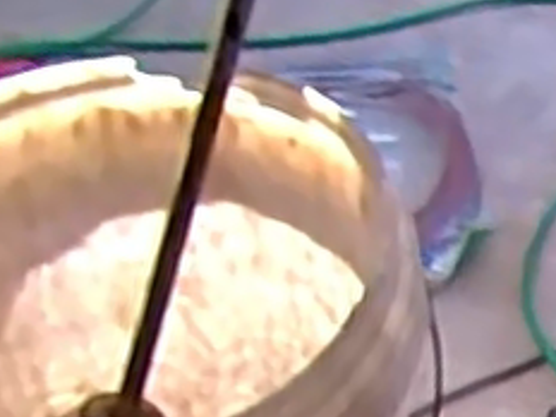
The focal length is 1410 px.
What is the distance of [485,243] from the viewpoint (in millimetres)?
1222

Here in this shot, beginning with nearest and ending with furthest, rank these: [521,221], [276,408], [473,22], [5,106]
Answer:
1. [276,408]
2. [5,106]
3. [521,221]
4. [473,22]

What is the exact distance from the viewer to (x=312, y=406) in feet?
1.876

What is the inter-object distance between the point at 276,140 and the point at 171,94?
64 millimetres

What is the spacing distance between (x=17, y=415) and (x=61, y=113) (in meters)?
0.194

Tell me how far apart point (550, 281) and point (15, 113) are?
50.4 centimetres

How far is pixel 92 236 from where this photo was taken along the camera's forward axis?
84.4 centimetres

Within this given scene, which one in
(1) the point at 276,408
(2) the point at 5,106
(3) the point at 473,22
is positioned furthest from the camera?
(3) the point at 473,22

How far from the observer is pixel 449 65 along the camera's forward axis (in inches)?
57.70

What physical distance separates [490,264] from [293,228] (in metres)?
0.433

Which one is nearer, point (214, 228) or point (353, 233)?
point (353, 233)

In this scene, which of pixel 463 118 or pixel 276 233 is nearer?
pixel 276 233

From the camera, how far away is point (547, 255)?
1.187m

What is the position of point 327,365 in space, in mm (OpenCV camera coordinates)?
(20, 64, 574)

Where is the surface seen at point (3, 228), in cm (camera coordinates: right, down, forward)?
(-15.5, 1.2, 82.2)

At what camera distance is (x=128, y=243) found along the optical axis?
2.777 ft

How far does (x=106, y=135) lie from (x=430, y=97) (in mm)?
630

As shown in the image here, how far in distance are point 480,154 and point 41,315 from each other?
0.563m

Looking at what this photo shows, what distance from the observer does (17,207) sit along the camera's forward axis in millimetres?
829

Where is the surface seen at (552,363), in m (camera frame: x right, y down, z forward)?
(0.210, 0.119, 1.069)

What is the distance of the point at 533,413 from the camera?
1.033 m

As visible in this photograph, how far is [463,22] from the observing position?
157.6 centimetres

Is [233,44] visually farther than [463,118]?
No
